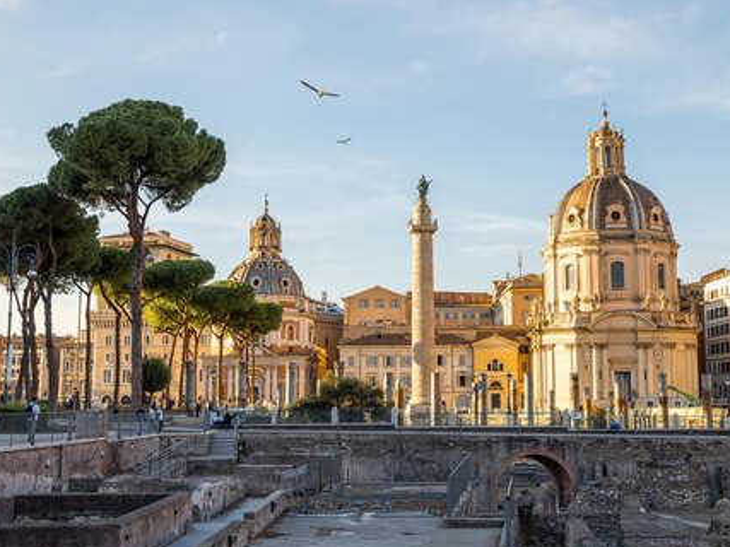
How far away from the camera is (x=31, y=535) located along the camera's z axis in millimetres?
15826

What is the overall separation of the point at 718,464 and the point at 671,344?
38.5 meters

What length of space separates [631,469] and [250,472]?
18.0m

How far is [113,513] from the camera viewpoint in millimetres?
19488

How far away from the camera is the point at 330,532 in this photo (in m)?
21.9

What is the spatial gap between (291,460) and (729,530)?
19.2 meters

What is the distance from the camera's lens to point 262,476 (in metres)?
29.7

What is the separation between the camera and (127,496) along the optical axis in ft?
64.8

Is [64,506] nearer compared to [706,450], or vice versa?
[64,506]

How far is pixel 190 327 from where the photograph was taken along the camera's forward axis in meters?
79.0

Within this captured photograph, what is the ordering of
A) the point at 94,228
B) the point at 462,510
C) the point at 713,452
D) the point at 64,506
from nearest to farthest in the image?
the point at 64,506 → the point at 462,510 → the point at 713,452 → the point at 94,228

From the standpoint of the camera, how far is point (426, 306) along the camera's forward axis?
56.9m

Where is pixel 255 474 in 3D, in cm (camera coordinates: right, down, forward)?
(-322, 592, 3004)

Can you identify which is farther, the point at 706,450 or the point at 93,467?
the point at 706,450

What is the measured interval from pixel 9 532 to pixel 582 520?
9415 mm

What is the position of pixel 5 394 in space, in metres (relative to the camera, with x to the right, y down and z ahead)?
(-12.72, 4.28, 36.53)

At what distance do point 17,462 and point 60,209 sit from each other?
87.2 feet

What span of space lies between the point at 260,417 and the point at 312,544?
28.4 metres

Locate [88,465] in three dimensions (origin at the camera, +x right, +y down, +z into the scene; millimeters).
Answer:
(-7708, 5361, 28603)

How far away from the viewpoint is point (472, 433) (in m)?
43.3

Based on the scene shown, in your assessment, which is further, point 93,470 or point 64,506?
point 93,470

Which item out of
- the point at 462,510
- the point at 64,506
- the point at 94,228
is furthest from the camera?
the point at 94,228

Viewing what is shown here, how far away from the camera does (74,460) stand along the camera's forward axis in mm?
27368
